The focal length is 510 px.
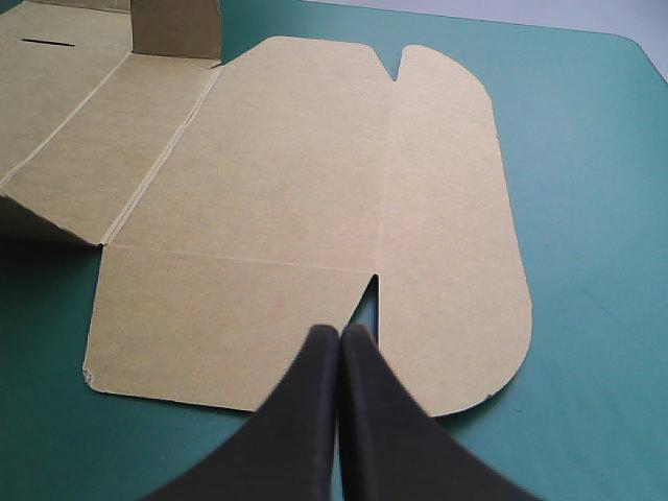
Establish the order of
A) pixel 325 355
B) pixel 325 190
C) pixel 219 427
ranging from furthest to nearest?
pixel 325 190 → pixel 219 427 → pixel 325 355

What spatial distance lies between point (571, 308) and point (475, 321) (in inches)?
2.49

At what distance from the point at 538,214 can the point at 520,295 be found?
0.268ft

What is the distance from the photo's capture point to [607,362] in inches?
11.18

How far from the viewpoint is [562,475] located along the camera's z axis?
0.240 m

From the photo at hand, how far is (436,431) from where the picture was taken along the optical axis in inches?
3.04

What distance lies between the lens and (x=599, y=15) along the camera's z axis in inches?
24.92

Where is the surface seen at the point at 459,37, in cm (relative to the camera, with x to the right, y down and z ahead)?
(13.7, -20.4, 56.0)

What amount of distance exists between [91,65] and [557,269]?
16.38 inches

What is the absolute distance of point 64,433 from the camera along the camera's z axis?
238 mm

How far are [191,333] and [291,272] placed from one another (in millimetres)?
66

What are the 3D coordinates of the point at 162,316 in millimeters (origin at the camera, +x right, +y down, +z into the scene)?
(-92, 49, 281)

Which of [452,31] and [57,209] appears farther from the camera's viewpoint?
[452,31]

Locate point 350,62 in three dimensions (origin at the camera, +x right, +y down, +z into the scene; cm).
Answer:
(1.7, -15.5, 48.8)

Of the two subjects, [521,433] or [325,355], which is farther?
[521,433]

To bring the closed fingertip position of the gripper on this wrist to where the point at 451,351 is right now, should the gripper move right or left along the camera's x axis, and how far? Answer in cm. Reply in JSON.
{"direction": "right", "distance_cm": 6.2}

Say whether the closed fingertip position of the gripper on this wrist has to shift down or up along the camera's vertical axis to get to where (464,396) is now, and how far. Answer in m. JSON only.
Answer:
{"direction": "down", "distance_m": 0.053}

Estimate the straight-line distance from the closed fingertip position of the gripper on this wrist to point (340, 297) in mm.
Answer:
174

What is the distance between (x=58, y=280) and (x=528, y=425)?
265 mm

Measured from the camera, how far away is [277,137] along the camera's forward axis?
15.66 inches

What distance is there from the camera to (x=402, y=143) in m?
0.403

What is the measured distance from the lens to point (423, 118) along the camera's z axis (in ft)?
1.409

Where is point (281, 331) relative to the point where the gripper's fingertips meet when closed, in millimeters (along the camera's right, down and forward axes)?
(-29, 25, 155)

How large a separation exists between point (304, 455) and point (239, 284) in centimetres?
23.4

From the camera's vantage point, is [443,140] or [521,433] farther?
[443,140]

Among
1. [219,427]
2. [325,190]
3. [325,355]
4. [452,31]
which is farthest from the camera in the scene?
[452,31]

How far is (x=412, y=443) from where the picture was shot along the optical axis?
73 millimetres
